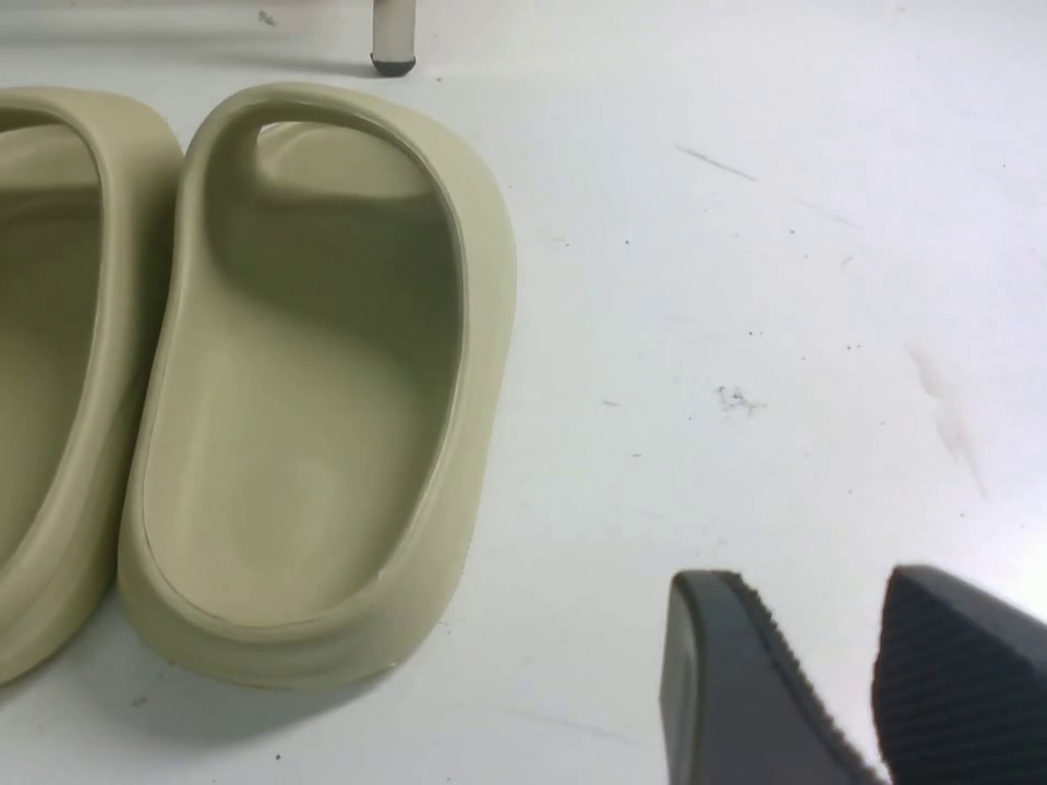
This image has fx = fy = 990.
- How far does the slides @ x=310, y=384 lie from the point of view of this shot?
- 30.1 cm
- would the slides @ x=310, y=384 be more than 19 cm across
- nope
